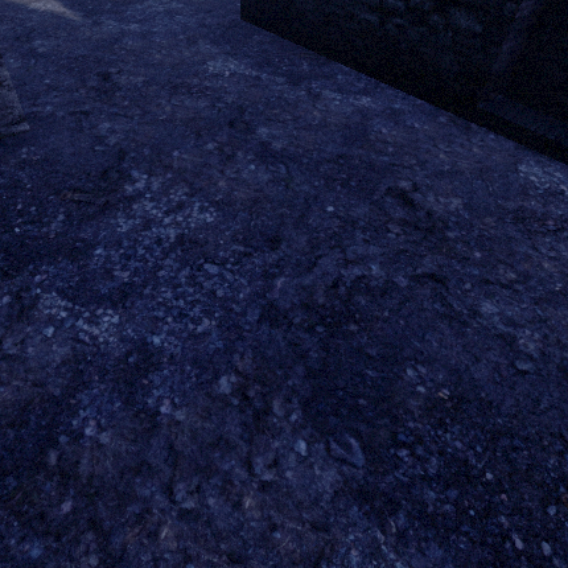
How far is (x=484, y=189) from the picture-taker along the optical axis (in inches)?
132

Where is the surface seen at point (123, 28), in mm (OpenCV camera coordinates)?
(-2102, -3347, 5063)

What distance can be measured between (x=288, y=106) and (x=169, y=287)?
2.44 metres

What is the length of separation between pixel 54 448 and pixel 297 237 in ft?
5.96

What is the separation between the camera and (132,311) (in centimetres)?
235

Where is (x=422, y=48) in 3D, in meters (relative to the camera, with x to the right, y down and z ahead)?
(1.30, -2.26, 3.97)

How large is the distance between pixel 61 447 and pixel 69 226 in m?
1.48

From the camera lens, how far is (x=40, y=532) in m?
1.67

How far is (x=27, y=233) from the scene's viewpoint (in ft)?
8.71

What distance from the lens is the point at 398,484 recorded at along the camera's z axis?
6.39 feet

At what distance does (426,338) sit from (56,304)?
6.83 feet

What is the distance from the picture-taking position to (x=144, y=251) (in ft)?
8.68

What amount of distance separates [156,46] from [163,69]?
2.16 feet

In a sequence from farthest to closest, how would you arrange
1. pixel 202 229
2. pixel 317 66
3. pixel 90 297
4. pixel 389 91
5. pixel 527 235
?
pixel 317 66, pixel 389 91, pixel 527 235, pixel 202 229, pixel 90 297

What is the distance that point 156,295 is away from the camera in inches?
96.0

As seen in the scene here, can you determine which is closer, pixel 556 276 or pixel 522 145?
pixel 556 276

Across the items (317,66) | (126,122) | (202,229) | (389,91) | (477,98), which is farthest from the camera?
(317,66)

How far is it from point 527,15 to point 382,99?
51.2 inches

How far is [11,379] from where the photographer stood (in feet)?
6.67

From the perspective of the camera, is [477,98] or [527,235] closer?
[527,235]

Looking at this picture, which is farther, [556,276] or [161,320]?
[556,276]

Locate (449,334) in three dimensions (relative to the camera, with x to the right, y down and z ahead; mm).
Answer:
(899, 265, 2465)

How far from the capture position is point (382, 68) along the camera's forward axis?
14.4ft
